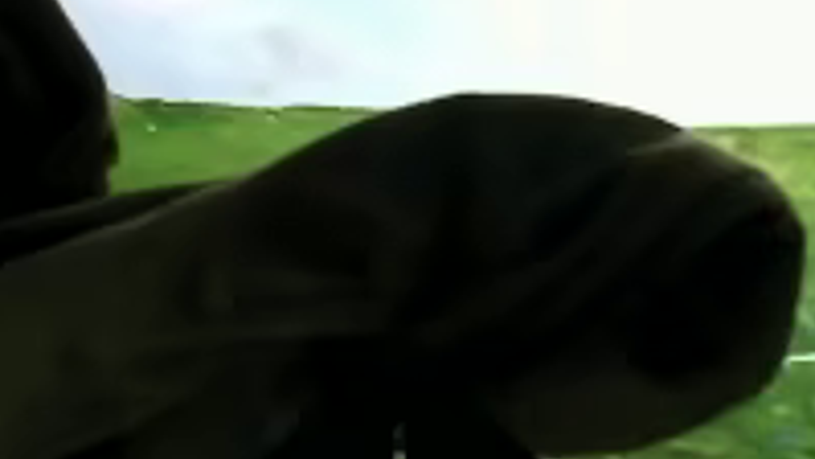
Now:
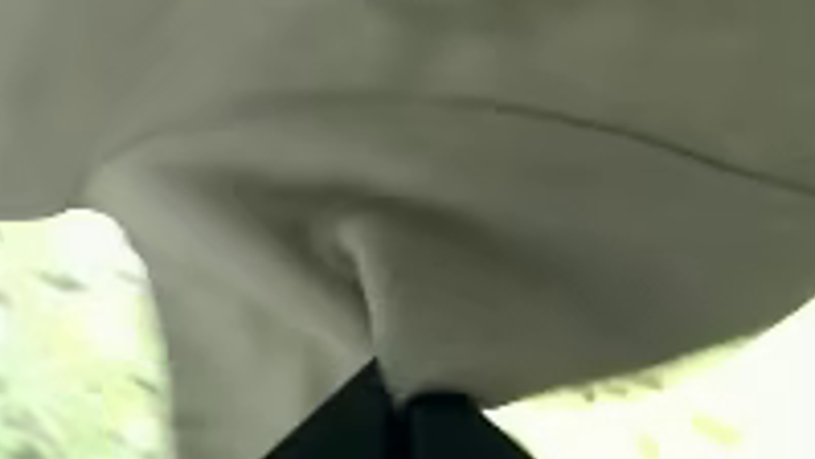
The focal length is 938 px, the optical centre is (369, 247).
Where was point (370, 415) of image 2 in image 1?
on the gripper
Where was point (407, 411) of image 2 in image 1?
on the gripper
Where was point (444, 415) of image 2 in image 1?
on the gripper
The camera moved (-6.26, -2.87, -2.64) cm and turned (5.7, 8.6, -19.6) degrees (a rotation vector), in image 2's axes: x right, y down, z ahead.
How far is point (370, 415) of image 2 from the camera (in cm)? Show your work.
Match in image 1: it moves with the camera, so can't triangulate
Estimated depth ≈ 13.5 cm
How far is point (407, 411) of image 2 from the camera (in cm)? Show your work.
Match in image 1: it moves with the camera, so can't triangulate
Estimated depth ≈ 14.0 cm
